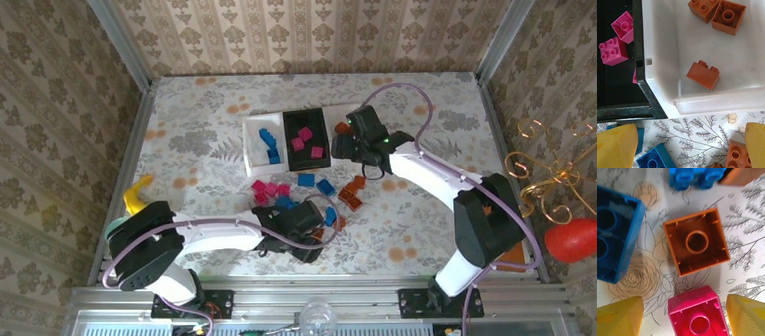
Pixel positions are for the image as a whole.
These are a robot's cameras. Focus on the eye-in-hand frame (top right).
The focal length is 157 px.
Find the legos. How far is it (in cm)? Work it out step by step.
Position in the image: (613, 50)
Endpoints: (610, 39), (616, 64)
Span in the image = √((616 - 610)² + (64 - 39)²) = 26 px
Actual span ≈ 3.7 cm
Distance from the camera = focal length · actual span / span in the image = 157 · 3.7 / 26 = 22.3 cm
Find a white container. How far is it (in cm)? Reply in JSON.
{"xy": [720, 56], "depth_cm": 20.4}
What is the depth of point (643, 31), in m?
0.149
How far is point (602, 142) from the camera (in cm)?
7.0
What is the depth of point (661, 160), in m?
0.182
